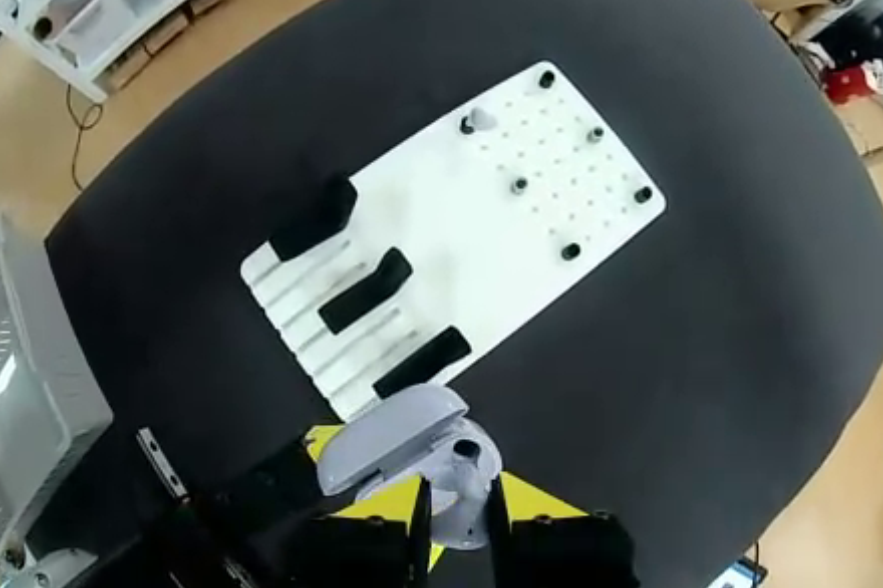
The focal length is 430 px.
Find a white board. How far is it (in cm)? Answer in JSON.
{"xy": [484, 237], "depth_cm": 29.4}
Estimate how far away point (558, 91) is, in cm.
30.3
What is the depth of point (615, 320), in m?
0.309
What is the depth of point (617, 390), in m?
0.309
